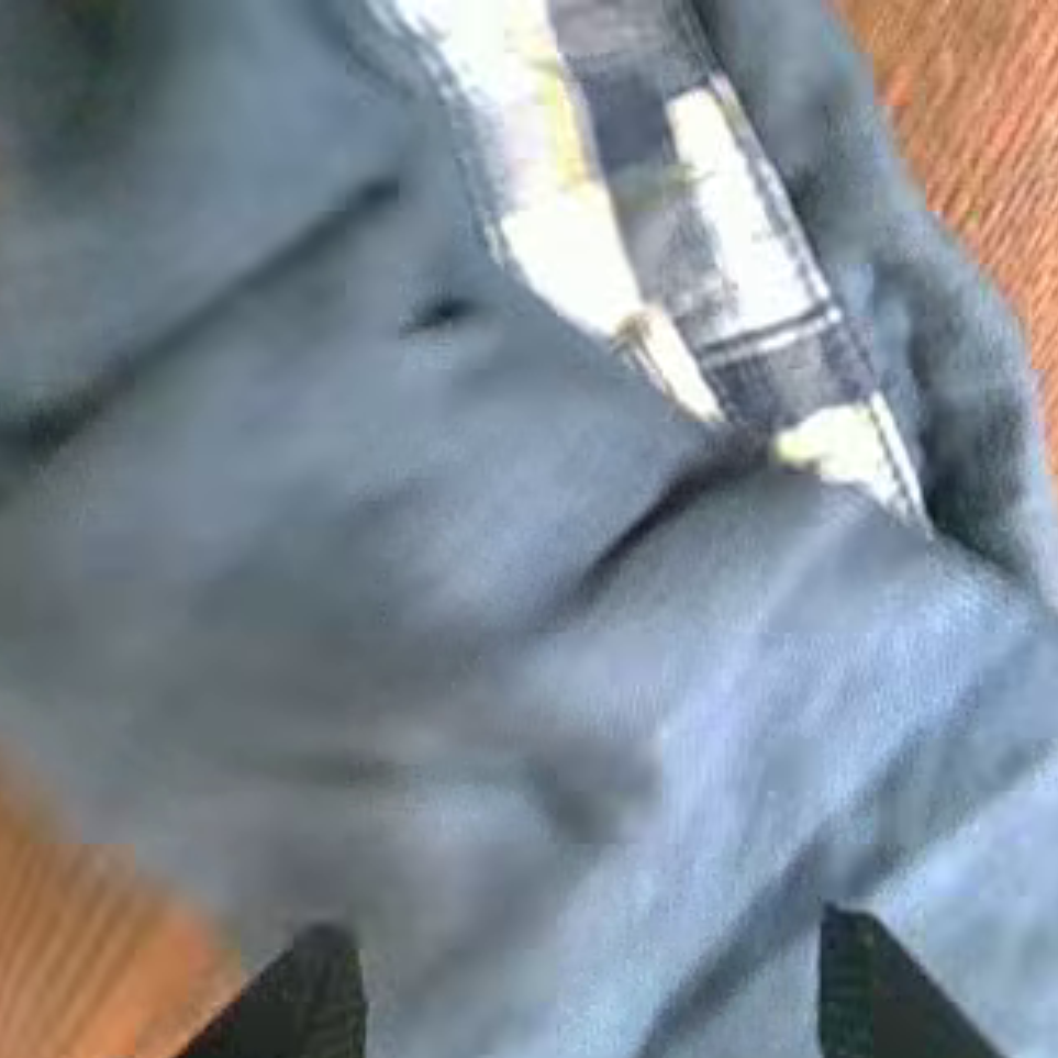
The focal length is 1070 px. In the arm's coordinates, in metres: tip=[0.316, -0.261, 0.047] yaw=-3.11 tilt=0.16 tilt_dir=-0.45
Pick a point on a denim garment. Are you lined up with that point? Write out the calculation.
Denim garment: at (591, 594)
Going straight down, the gripper lands at: (585, 801)
Gap right in the image ≈ 0.001 m
Gap up in the image ≈ 0.025 m
Image right, in the arm's axes = (cos(yaw), sin(yaw)) = (cos(-3.11), sin(-3.11)) = (-1.000, -0.032)
Image up, in the arm's axes = (-sin(yaw), cos(yaw)) = (0.032, -1.000)
Move = gap right × image right + gap up × image up = 0.001 × (-1.000, -0.032) + 0.025 × (0.032, -1.000) = (0.000, -0.025) m
Goal = tip + move = (0.316, -0.261) + (0.000, -0.025) = (0.316, -0.286) m
Distance to move = √(0.000² + (-0.025)²) = 0.025 m
Lined up (within 0.02 m)? 0.025 ≥ 0.02, so no
